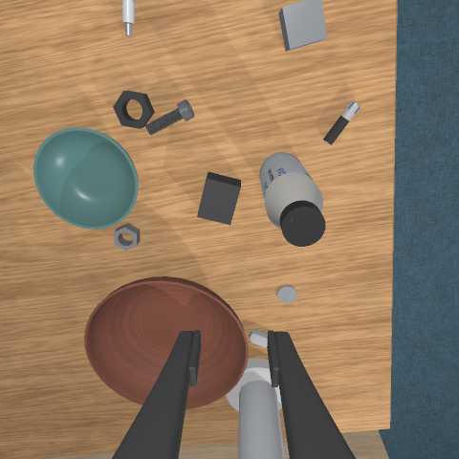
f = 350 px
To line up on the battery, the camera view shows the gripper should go up.
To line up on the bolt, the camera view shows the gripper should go up.
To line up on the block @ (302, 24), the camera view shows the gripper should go up.
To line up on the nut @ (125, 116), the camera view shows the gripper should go up.
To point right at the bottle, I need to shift 4.2 cm right and 0.4 cm up.
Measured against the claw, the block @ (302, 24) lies right.
